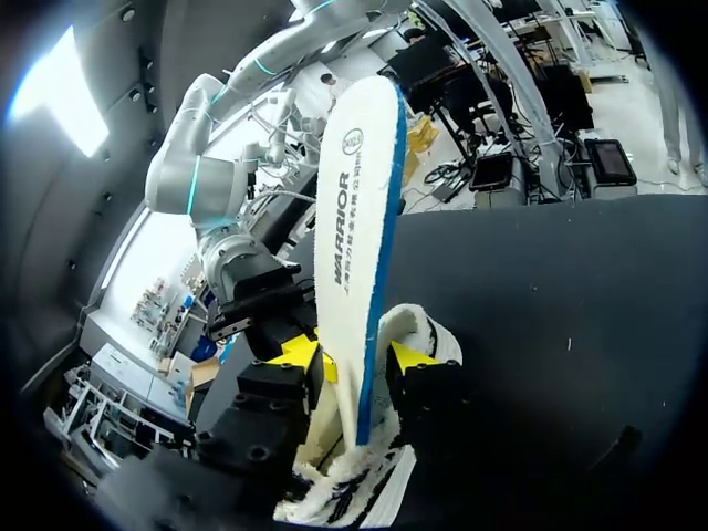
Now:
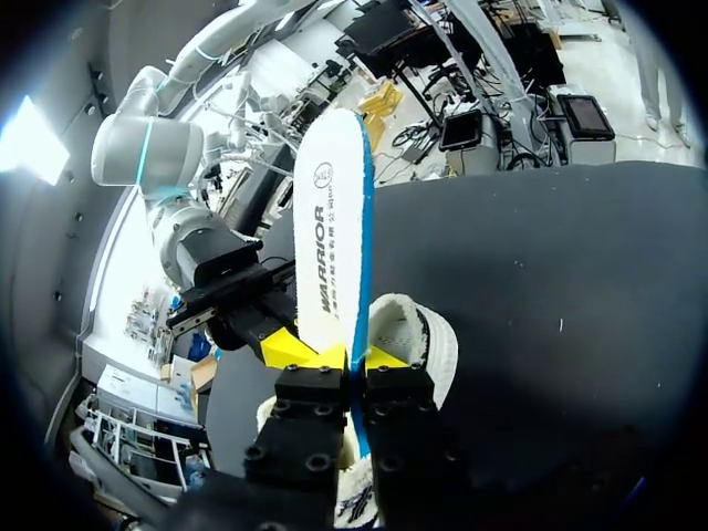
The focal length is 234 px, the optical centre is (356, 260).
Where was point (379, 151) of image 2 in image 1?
[412, 186]
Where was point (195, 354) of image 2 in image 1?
[198, 355]
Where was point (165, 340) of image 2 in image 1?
[171, 335]
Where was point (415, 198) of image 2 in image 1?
[441, 225]
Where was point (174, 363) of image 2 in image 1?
[175, 359]
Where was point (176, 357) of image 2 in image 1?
[178, 354]
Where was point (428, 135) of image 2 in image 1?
[460, 175]
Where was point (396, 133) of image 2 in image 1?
[429, 170]
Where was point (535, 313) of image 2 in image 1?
[545, 334]
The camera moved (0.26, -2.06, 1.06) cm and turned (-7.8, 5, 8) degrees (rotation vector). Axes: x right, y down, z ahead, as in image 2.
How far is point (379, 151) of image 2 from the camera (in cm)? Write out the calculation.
Match in image 1: (412, 186)
Lens distortion: too large to triangulate
Estimated depth ≈ 197.2 cm
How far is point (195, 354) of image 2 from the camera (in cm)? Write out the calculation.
Match in image 1: (198, 355)
Lens distortion: too large to triangulate
Estimated depth ≈ 329.0 cm
